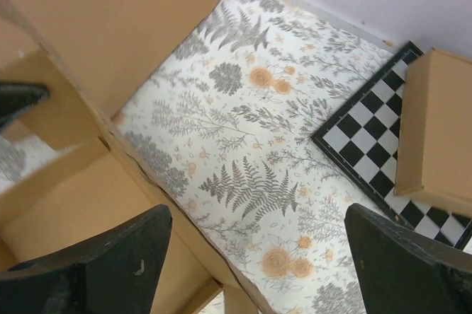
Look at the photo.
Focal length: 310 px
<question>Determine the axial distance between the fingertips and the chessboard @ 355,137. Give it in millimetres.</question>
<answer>Roughly 301 millimetres.</answer>
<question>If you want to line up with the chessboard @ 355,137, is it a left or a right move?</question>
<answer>Right.</answer>
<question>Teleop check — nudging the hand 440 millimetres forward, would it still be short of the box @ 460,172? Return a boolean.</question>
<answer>False</answer>
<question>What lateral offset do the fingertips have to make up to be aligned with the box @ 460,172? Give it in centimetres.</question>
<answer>Right 31.2 centimetres.</answer>
